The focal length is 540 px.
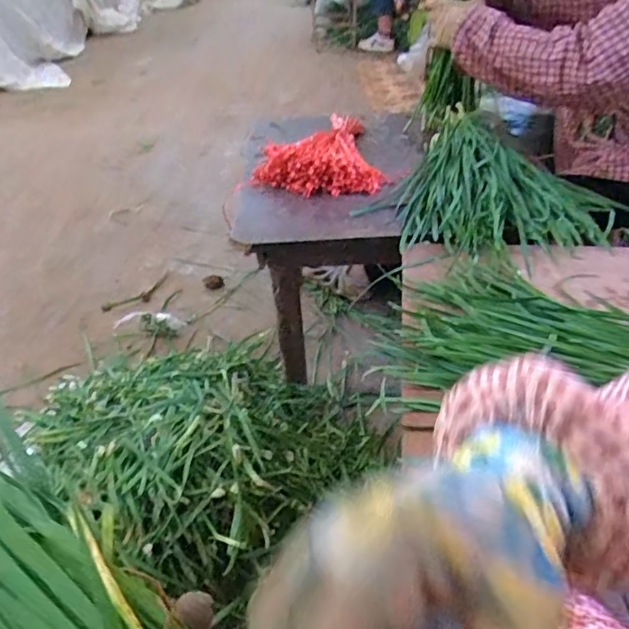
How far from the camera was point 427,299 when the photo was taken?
0.720 m

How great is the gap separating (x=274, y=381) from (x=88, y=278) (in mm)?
661

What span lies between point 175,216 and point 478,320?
1.171m

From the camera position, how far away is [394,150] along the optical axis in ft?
3.539

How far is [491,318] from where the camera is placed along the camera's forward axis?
2.111ft

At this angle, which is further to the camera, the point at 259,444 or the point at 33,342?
the point at 33,342

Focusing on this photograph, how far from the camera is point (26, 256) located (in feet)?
5.188

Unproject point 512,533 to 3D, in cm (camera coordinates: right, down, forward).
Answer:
(6.9, 7.6, 18.9)

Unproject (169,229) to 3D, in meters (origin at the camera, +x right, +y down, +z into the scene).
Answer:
(-0.416, -0.245, 1.560)

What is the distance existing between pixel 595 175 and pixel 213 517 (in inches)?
36.56

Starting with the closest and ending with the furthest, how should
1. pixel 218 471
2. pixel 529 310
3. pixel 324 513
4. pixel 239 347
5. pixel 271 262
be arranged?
1. pixel 324 513
2. pixel 529 310
3. pixel 218 471
4. pixel 271 262
5. pixel 239 347

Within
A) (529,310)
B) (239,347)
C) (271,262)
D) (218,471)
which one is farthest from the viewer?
(239,347)

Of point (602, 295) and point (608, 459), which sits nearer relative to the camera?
point (608, 459)

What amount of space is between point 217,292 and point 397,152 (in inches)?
22.33

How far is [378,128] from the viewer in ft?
3.779

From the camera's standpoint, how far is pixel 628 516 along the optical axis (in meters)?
0.210

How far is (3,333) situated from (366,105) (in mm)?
1739

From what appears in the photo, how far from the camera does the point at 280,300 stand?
952mm

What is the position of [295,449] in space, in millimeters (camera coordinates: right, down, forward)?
(-32, 231, 930)

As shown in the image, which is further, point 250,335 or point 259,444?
point 250,335

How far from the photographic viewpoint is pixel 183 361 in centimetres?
100.7

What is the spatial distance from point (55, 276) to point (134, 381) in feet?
2.329

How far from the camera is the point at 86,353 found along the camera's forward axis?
3.984 ft
